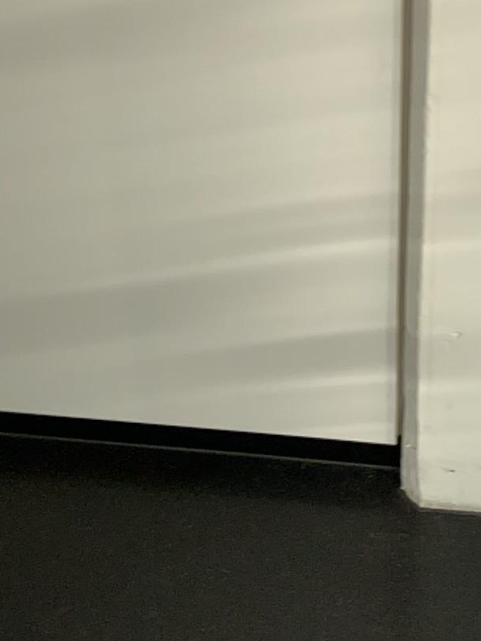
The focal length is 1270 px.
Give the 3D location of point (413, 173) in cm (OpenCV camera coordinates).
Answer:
(21, -18, 151)

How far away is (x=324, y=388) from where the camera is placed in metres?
1.81

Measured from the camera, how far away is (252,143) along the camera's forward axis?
1.56 metres

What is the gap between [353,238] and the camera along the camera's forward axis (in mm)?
1627

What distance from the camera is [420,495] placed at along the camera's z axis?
1.84 m

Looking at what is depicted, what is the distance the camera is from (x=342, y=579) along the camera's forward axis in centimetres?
177

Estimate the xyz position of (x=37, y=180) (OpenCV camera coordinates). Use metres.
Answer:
(-0.26, -0.18, 1.66)

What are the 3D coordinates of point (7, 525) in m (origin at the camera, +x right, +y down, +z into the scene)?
(-0.33, 0.29, 1.89)

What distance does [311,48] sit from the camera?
145 centimetres

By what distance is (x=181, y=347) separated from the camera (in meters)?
1.81

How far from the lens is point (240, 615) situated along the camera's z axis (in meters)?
1.74

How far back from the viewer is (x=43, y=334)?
6.05 feet
